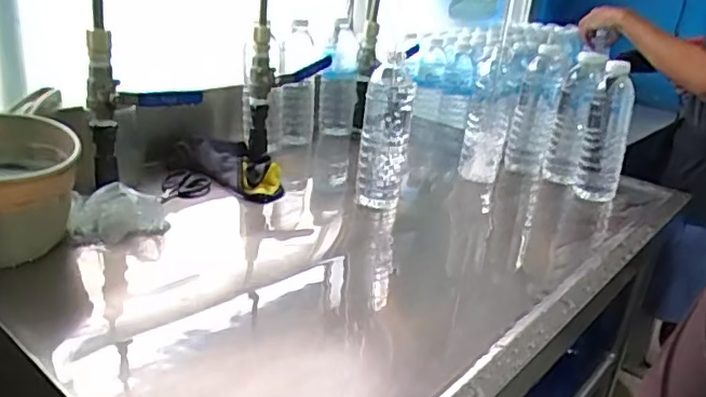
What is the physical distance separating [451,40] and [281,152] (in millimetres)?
484

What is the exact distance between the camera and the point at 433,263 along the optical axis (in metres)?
1.010

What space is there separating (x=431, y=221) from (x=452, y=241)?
7.6 cm

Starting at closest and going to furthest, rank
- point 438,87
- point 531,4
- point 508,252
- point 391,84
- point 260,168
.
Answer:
1. point 391,84
2. point 260,168
3. point 508,252
4. point 438,87
5. point 531,4

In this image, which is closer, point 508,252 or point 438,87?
point 508,252

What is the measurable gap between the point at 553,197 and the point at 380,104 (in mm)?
412

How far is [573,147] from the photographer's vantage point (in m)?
0.957

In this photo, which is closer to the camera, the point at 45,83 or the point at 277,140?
the point at 45,83

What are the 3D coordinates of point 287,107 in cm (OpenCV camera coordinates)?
(-10.5, -14.7, 97.5)

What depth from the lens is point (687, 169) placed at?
3.963ft

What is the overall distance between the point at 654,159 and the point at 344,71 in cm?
87.3

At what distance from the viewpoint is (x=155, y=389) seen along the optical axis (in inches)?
18.21

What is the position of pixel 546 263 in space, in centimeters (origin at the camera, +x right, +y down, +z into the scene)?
(34.3, 11.6, 107.2)

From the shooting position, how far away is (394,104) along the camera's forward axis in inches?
30.02

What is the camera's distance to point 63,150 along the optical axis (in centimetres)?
67.4

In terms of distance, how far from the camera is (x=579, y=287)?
26.08 inches

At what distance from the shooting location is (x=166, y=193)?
0.780 m

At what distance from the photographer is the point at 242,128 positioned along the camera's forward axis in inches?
38.68

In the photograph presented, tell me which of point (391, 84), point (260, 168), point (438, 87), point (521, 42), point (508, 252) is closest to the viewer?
point (391, 84)

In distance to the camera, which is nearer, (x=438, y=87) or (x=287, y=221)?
(x=287, y=221)

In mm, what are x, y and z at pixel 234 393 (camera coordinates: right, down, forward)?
(-91, 150, 467)

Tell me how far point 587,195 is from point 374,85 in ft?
1.327

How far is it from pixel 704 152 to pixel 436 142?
1.726 ft
